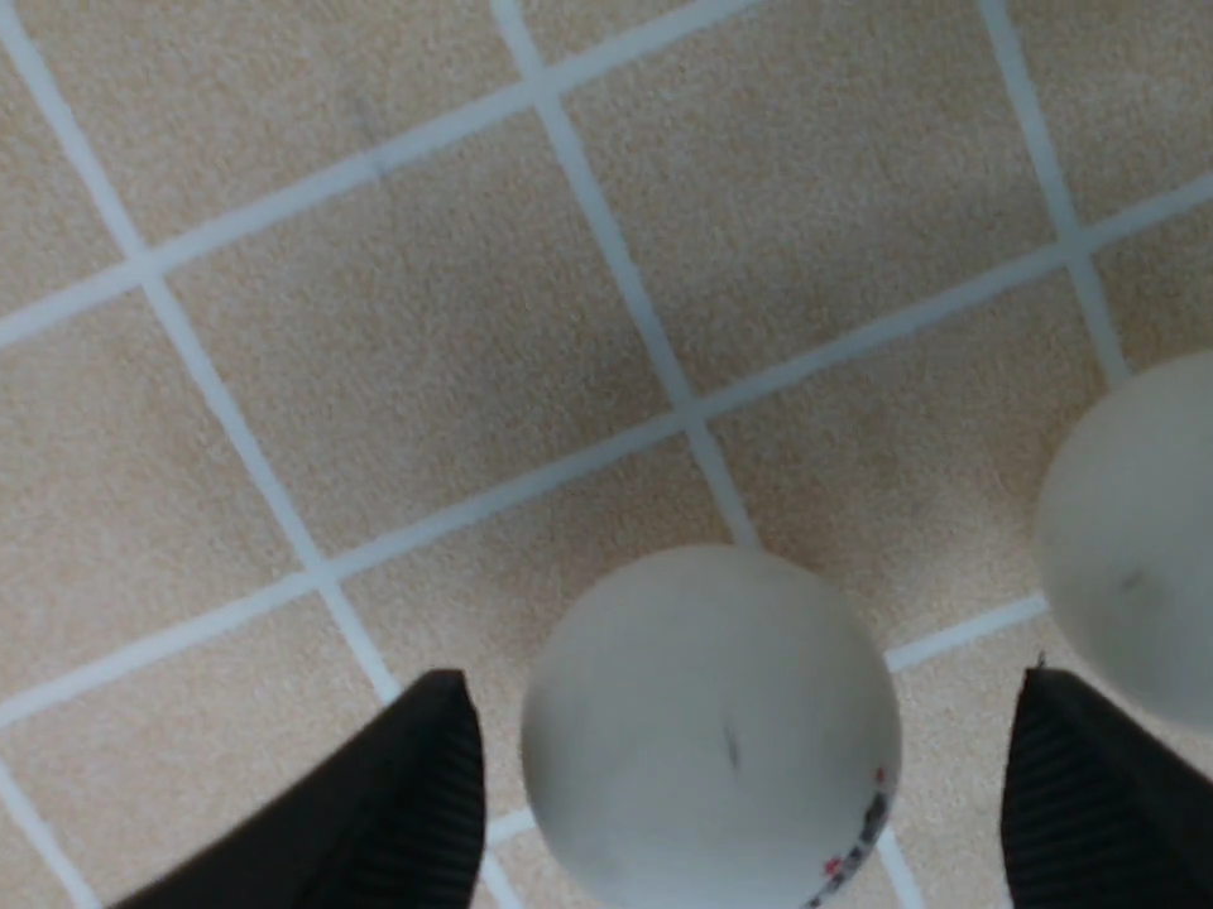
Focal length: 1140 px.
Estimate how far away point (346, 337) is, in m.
0.129
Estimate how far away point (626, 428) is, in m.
0.133
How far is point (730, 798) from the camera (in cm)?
10.3
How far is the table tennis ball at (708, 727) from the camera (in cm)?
11.2
